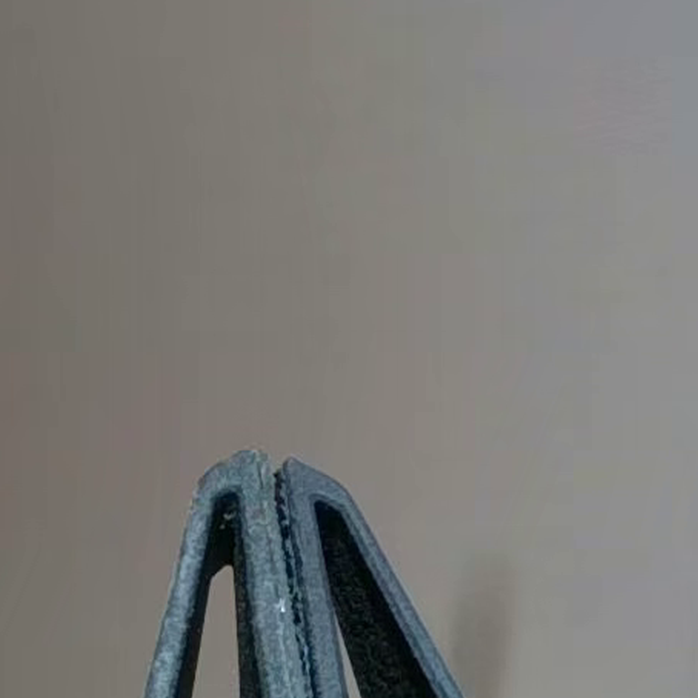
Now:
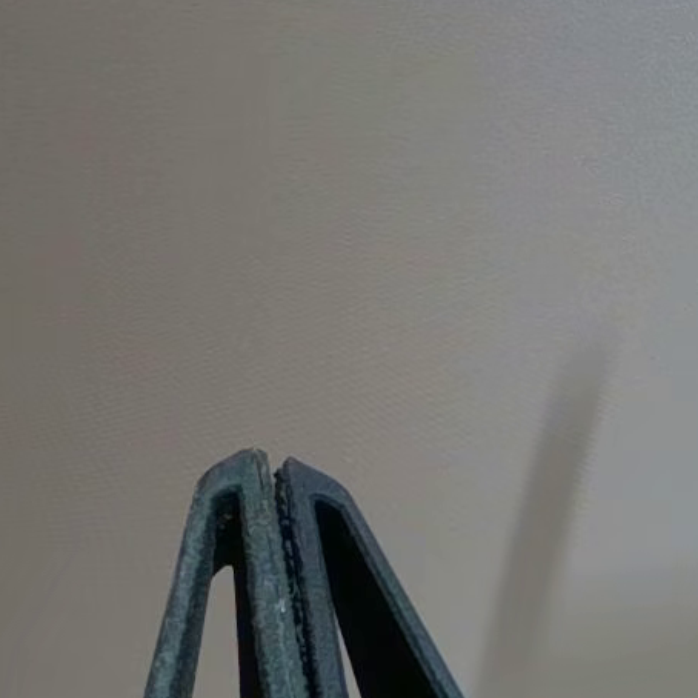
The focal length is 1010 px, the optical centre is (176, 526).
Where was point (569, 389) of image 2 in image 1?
[487, 586]
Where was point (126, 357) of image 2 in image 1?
[35, 559]
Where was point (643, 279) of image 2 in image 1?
[547, 488]
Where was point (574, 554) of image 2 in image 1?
out of view
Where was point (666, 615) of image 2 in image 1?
out of view
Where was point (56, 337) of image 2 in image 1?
out of view
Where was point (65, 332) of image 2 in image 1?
out of view
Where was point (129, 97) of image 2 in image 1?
out of view
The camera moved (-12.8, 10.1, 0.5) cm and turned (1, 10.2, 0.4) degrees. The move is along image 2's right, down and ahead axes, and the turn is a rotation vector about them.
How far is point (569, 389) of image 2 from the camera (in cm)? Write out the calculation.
In image 1: (487, 586)
Lens distortion: small
With the camera's turn undone = (487, 586) rotated by (-1, -10.2, -0.4) degrees = (299, 600)
Shift in x = 299 - 569 = -270 px
Pixels from centre = 299 - 176 = 123 px
Depth = (focal length * move right - pixels from centre * move ahead) / shift = (1010 * (-12.8) - 123 * 0.5) / (-270) = (-12928 - 61.5) / (-270) = -12989.5 / (-270) = 48.1 cm
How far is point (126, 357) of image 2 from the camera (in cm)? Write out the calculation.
In image 1: (35, 559)
Lens distortion: small
With the camera's turn undone = (35, 559) rotated by (-1, -10.2, -0.4) degrees = (-155, 580)
Shift in x = -155 - 126 = -281 px
Pixels from centre = -155 - 176 = -331 px
Depth = (focal length * move right - pixels from centre * move ahead) / shift = (1010 * (-12.8) - (-331) * 0.5) / (-281) = (-12928 - (-165.5)) / (-281) = -12762.5 / (-281) = 45.4 cm
